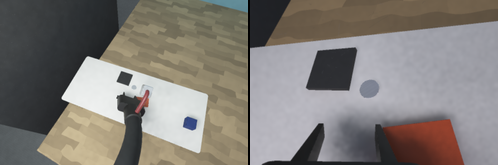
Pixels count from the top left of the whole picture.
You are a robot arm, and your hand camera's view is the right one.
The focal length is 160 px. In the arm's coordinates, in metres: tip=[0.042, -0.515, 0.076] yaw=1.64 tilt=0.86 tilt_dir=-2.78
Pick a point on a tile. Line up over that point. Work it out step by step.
Tile: pixel (332, 69)
Where the gripper would land if lowered vertically: (358, 134)
Error right in the picture: about -0.035 m
Error up in the picture: about 0.084 m
Picture right, in the arm's axes = (cos(yaw), sin(yaw)) = (cos(1.64), sin(1.64)) = (-0.069, 0.998)
Picture up, in the arm's axes = (-sin(yaw), cos(yaw)) = (-0.998, -0.069)
Move = error right * picture right + error up * picture up = -0.035 * (-0.069, 0.998) + 0.084 * (-0.998, -0.069) = (-0.081, -0.041) m
Goal = tip + move = (0.042, -0.515) + (-0.081, -0.041) = (-0.039, -0.556) m
Distance to move = sqrt((-0.081)^2 + (-0.041)^2) = 0.091 m
Lined up before moving (within 0.02 m)? 0.091 >= 0.02, so no
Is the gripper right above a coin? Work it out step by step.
Coin: pixel (369, 89)
Where the gripper would land if lowered vertically: (358, 134)
Error right in the picture: about 0.014 m
Error up in the picture: about 0.050 m
Picture right, in the arm's axes = (cos(yaw), sin(yaw)) = (cos(1.64), sin(1.64)) = (-0.069, 0.998)
Picture up, in the arm's axes = (-sin(yaw), cos(yaw)) = (-0.998, -0.069)
Move = error right * picture right + error up * picture up = 0.014 * (-0.069, 0.998) + 0.050 * (-0.998, -0.069) = (-0.051, 0.011) m
Goal = tip + move = (0.042, -0.515) + (-0.051, 0.011) = (-0.009, -0.504) m
Distance to move = sqrt((-0.051)^2 + 0.011^2) = 0.052 m
Lined up (within 0.02 m)? 0.052 >= 0.02, so no
